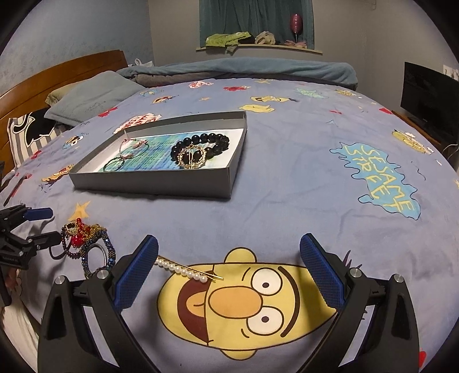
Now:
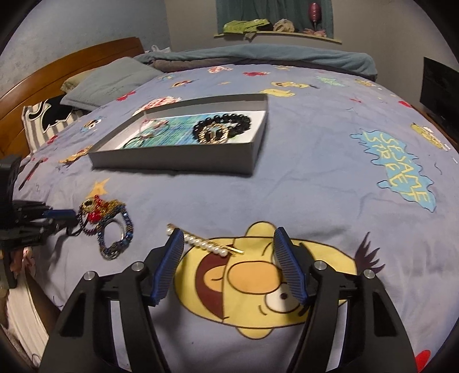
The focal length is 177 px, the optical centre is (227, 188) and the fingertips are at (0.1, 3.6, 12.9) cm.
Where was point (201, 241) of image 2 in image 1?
[181, 268]
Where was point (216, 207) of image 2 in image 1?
[195, 234]
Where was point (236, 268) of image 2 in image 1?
[217, 294]
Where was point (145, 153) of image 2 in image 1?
[124, 177]
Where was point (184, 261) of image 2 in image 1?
[166, 288]
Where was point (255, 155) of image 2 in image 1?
[233, 177]
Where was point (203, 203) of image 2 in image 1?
[182, 230]
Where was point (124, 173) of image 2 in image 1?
[105, 196]
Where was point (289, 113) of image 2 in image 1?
[268, 130]
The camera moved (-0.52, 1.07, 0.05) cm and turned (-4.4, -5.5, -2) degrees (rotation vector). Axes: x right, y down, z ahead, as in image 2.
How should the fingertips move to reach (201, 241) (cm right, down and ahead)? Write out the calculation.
In image 1: (181, 268)
Lens distortion: too large to triangulate
Estimated depth ~ 13.6 cm
Right of the camera ~ -2.1 cm
Down from the camera ~ 4.2 cm
Offset = (right, down, depth) - fingertips = (-2.1, 4.2, 13.6) - (0.1, 3.6, 12.9) = (-2.2, 0.6, 0.7) cm
If I closed now, would that point be between the fingertips? maybe
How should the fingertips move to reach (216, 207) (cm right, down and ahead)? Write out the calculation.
In image 1: (195, 234)
Lens distortion: too large to triangulate
Estimated depth ~ 15.3 cm
Right of the camera = (x - centre x) * depth / focal length = (216 - 227) * 15.3 / 177 = -1.0 cm
Down from the camera = (y - centre y) * depth / focal length = (207 - 188) * 15.3 / 177 = 1.6 cm
Offset = (right, down, depth) - fingertips = (-1.0, 1.6, 15.3) - (0.1, 3.6, 12.9) = (-1.1, -2.0, 2.4) cm
If I closed now, would that point be between the fingertips? no
